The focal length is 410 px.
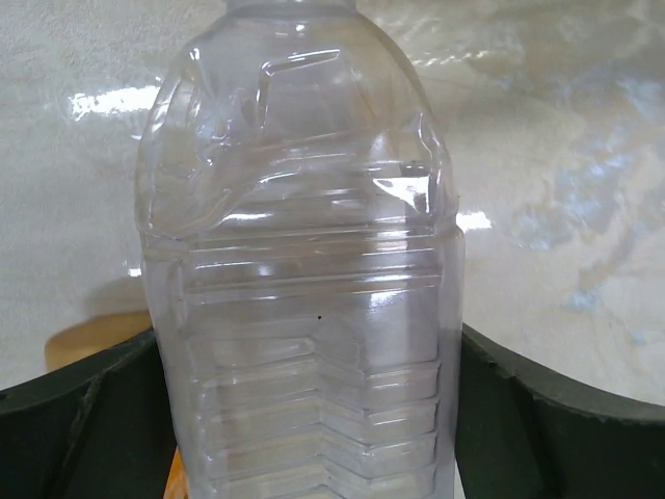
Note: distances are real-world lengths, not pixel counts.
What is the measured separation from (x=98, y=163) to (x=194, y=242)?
98 mm

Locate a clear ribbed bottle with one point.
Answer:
(301, 260)

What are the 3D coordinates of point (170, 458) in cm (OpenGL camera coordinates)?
(-5.0, -6.1, -11.8)

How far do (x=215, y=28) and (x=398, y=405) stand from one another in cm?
14.6

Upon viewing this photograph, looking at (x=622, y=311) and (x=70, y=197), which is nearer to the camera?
(x=70, y=197)

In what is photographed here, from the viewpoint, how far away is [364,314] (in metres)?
0.095

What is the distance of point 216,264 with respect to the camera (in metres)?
0.090

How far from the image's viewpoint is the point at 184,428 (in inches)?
3.87

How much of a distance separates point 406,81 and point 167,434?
0.154 m

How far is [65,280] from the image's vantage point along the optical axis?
0.169 m

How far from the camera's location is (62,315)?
17.3 centimetres

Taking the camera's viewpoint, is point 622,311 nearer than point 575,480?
No

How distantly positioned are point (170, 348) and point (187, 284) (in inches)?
0.77

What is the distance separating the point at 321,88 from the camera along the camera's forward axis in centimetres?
13.8

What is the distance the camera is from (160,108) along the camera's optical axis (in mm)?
156

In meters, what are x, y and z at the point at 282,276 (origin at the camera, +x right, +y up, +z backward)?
(-0.013, -0.005, -0.091)

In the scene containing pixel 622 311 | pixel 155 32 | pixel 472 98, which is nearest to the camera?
pixel 155 32

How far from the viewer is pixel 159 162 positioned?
154 millimetres
